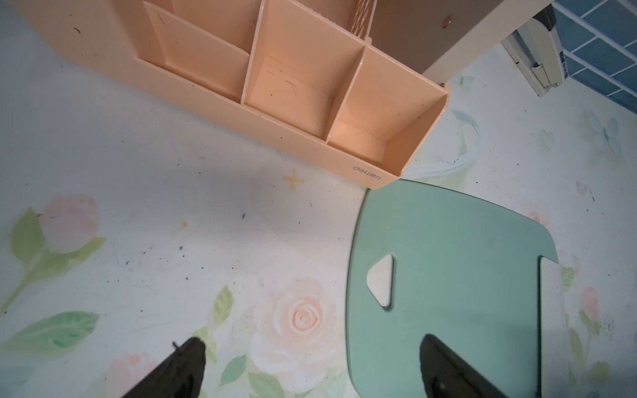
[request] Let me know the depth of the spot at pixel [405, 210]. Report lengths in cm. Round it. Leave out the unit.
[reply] 28
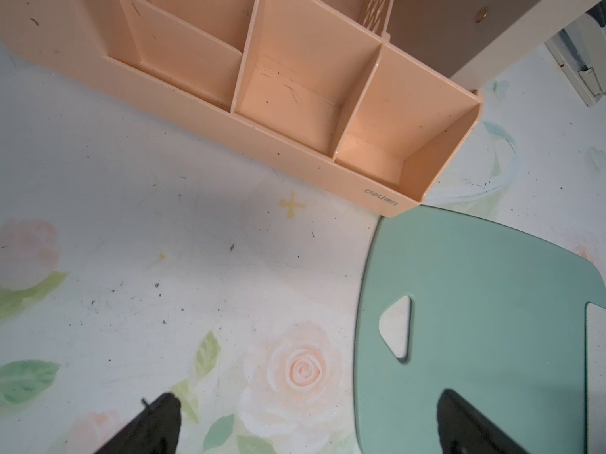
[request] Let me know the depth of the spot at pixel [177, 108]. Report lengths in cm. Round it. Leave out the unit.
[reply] 20
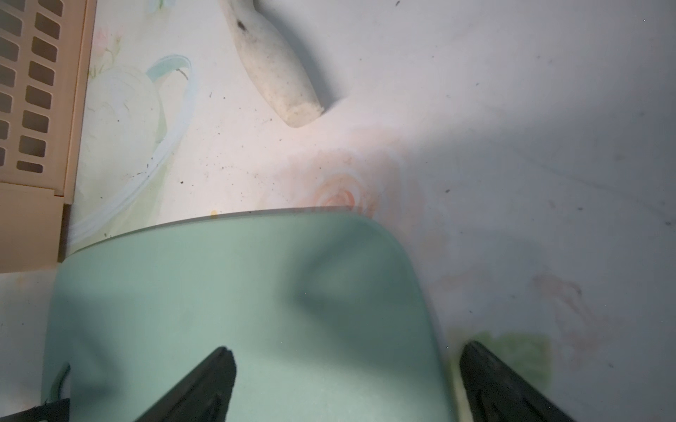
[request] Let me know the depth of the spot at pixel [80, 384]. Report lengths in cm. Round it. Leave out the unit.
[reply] 19
